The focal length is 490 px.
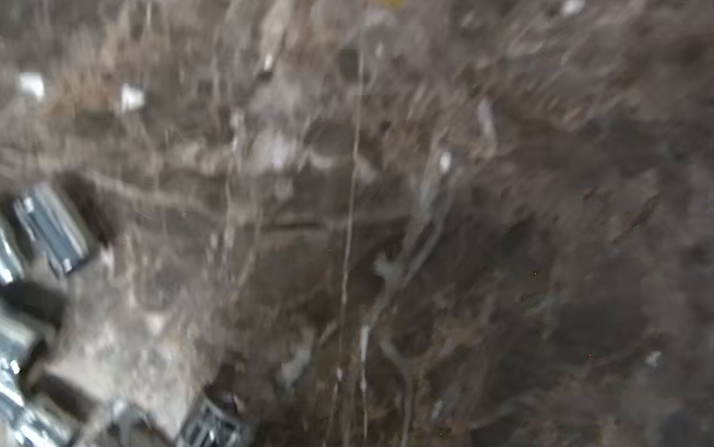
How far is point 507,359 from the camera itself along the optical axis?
0.127 m

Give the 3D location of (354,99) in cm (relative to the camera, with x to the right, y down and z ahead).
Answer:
(-0.2, -2.9, 12.4)

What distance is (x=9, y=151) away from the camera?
0.116 meters

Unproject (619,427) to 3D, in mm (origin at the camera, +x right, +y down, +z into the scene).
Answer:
(57, 43, 129)

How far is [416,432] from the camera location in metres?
0.125

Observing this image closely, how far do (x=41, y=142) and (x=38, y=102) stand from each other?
0.41 inches

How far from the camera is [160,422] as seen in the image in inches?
4.71

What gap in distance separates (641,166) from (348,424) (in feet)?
0.287

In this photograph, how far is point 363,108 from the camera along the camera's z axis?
12.4cm

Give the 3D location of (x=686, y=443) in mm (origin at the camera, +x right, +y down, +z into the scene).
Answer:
(70, 45, 131)

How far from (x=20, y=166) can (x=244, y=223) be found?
0.210 ft

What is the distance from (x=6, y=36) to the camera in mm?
115

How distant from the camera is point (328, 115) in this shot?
12.4cm

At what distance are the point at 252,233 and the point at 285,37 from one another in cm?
4.7

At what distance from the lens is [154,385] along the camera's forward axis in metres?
0.119

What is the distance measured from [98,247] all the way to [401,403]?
0.272ft

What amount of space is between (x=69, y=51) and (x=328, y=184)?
0.255 feet

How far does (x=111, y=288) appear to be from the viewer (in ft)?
0.389
